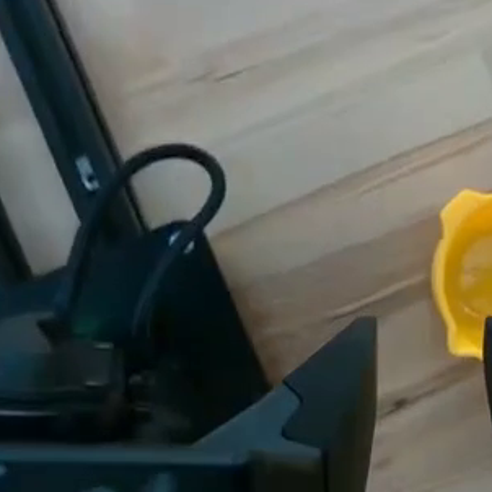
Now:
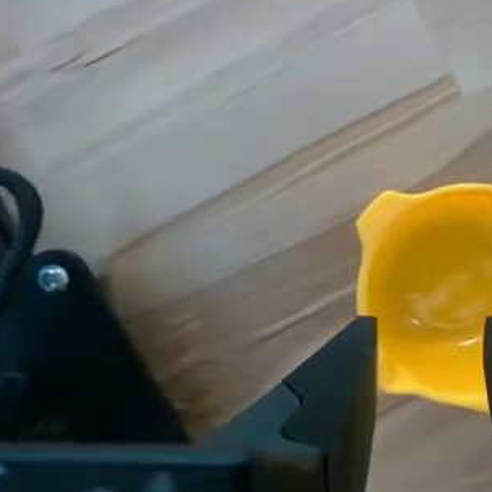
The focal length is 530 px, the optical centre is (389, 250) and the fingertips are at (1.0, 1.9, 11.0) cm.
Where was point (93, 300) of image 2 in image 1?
[210, 268]
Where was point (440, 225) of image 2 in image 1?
out of view
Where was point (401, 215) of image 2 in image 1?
[474, 212]
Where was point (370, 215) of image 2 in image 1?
[451, 209]
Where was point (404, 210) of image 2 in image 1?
[477, 208]
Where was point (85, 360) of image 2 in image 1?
[198, 318]
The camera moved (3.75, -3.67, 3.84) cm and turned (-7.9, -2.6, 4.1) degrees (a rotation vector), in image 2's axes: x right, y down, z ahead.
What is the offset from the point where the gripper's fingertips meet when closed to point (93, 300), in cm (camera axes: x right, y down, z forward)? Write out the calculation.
Match in image 1: (210, 268)
Lens distortion: small
Without the rotation = (210, 268) rotated by (7.9, 2.6, -4.1) degrees = (235, 207)
Disparity in x = 235 - 93 = 142 px
Pixels from centre = 235 - 389 = -154 px
Depth = (focal length * move right - pixels from centre * move ahead) / disparity = (530 * 3.75 - (-154) * 3.84) / 142 = (1987.5 - (-591.36)) / 142 = 2578.86 / 142 = 18.2 cm
Right of the camera = (x - centre x) * depth / focal length = (93 - 389) * 18.2 / 530 = -10.2 cm
Down from the camera = (y - centre y) * depth / focal length = (300 - 250) * 18.2 / 530 = 1.7 cm
Offset = (right, down, depth) - fingertips = (-10.2, 1.7, 18.2) - (1.0, 1.9, 11.0) = (-11.2, -0.2, 7.2) cm
Between the fingers? no
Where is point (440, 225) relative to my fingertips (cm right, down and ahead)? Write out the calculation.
Match in image 1: out of view, so can't triangulate
Estimated depth ~ 19.5 cm
Right of the camera = (x - centre x) * depth / focal length = (440 - 389) * 19.5 / 530 = 1.9 cm
Down from the camera = (y - centre y) * depth / focal length = (225 - 250) * 19.5 / 530 = -0.9 cm
Offset = (right, down, depth) - fingertips = (1.9, -0.9, 19.5) - (1.0, 1.9, 11.0) = (0.9, -2.8, 8.5) cm
Between the fingers? no
